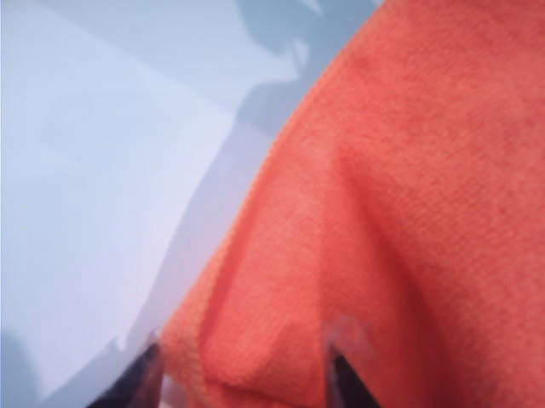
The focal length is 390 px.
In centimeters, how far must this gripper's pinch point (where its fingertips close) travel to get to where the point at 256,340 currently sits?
2.2

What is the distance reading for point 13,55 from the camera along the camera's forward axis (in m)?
0.153

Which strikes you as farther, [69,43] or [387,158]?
[69,43]

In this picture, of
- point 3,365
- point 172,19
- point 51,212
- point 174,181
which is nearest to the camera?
point 3,365

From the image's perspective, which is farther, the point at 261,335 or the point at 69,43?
the point at 69,43

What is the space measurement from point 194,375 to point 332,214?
65 millimetres

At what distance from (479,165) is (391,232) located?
0.032 m

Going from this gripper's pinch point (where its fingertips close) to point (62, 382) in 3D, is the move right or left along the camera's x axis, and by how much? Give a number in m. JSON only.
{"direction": "left", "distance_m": 0.055}

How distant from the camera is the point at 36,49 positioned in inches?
6.30

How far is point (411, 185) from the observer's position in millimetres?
119

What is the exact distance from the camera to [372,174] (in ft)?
0.409

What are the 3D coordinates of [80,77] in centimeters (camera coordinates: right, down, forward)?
(-8.5, -5.4, 16.5)

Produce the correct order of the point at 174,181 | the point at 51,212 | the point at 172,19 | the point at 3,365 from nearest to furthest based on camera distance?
the point at 3,365 < the point at 51,212 < the point at 174,181 < the point at 172,19

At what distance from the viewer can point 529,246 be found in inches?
4.14

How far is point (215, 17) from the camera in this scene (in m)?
0.236

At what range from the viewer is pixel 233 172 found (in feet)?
0.613

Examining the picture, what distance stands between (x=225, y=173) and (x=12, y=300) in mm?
97

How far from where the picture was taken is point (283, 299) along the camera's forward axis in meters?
0.123

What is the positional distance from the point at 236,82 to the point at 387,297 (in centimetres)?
14.9

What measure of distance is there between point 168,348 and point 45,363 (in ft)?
0.125

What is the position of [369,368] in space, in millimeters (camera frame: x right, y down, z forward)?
(28, 52, 123)

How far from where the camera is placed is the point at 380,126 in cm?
12.5

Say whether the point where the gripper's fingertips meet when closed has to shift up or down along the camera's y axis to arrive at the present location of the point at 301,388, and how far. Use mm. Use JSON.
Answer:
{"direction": "down", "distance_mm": 19}

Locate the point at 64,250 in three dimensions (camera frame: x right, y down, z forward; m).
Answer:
(-0.073, 0.015, 0.131)

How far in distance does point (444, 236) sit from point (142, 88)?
0.145m

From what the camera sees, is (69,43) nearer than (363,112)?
No

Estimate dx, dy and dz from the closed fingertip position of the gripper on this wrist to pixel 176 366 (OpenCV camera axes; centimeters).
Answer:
(-1.9, 0.7, 1.2)
